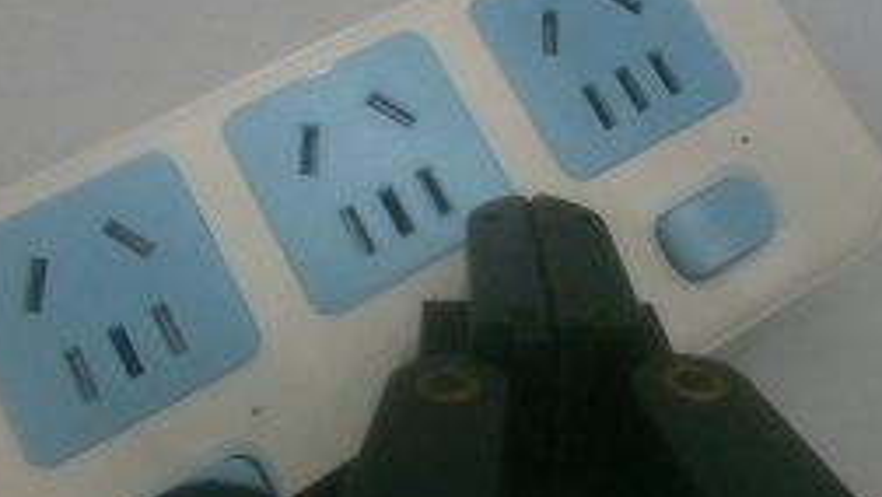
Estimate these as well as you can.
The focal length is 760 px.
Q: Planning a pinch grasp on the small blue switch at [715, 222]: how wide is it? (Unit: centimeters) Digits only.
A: 1.1
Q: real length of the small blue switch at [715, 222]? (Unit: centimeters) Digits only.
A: 1.9
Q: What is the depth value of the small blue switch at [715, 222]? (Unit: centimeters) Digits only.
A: 11.5
